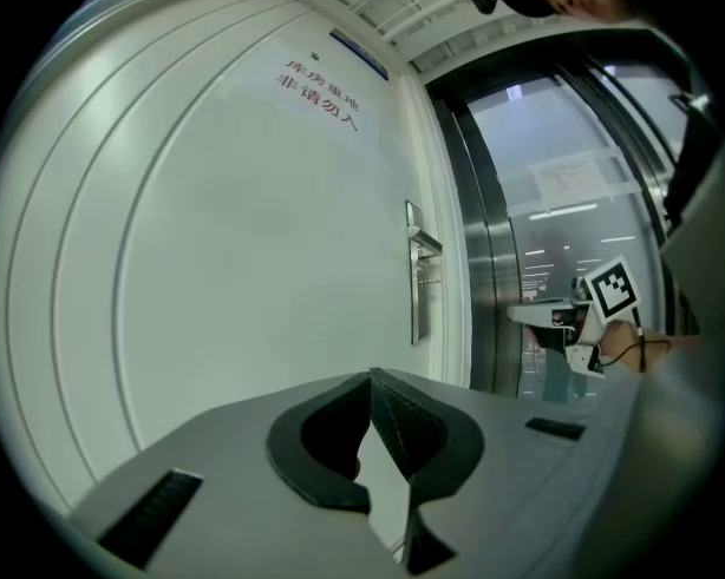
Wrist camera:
<question>How far would I have to move to get from the surface at (x=351, y=309) to the surface at (x=317, y=344) in a straight line?</question>
<answer>Straight line: 7.2 cm.</answer>
<question>How much farther from the camera is the surface at (x=461, y=380) than the surface at (x=351, y=309)?</question>
<answer>Just about 16.8 cm.</answer>
<question>Give me the range from the camera to the surface at (x=320, y=296).</question>
<answer>I'd estimate 22.9 cm.</answer>
<question>Where along the depth axis is the surface at (x=317, y=344), counting from the camera?</question>
<answer>It's about 21.9 cm away.</answer>
<question>Of the surface at (x=478, y=356) and the surface at (x=221, y=379), which lies nearer to the camera?</question>
<answer>I'd say the surface at (x=221, y=379).</answer>
